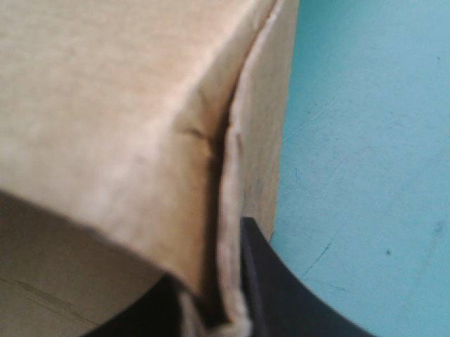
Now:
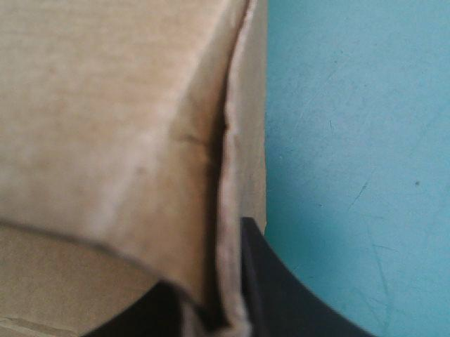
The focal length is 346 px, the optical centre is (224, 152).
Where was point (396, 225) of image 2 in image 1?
[360, 300]
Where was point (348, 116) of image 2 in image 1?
[316, 168]
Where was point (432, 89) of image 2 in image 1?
[408, 153]
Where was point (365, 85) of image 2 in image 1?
[337, 139]
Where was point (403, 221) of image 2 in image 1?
[368, 297]
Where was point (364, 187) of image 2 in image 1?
[326, 249]
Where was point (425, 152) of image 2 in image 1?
[397, 218]
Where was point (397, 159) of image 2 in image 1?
[366, 222]
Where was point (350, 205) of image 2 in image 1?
[308, 267]
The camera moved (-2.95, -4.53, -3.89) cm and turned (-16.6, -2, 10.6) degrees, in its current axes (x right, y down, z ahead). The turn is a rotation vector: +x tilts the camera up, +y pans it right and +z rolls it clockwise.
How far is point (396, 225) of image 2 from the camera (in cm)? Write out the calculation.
Match in image 1: (360, 300)
Lens distortion: small
Without the rotation = (360, 300) rotated by (16.6, 2, -10.6) degrees = (379, 167)
Disparity in y = 167 − 225 = -58 px
Pixels from centre = 167 − 152 = 15 px
Depth = (focal length × move down − pixels from centre × move ahead) ÷ disparity = (346 × (-4.53) − 15 × (-3.89)) ÷ (-58) = (-1567.38 − (-58.35)) ÷ (-58) = -1509.03 ÷ (-58) = 26.0 cm
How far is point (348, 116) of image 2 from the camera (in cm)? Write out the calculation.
Match in image 1: (316, 168)
Lens distortion: small
Without the rotation = (316, 168) rotated by (16.6, 2, -10.6) degrees = (325, 47)
Disparity in y = 47 − 116 = -69 px
Pixels from centre = 47 − 152 = -105 px
Depth = (focal length × move down − pixels from centre × move ahead) ÷ disparity = (346 × (-4.53) − (-105) × (-3.89)) ÷ (-69) = (-1567.38 − 408.45) ÷ (-69) = -1975.83 ÷ (-69) = 28.6 cm
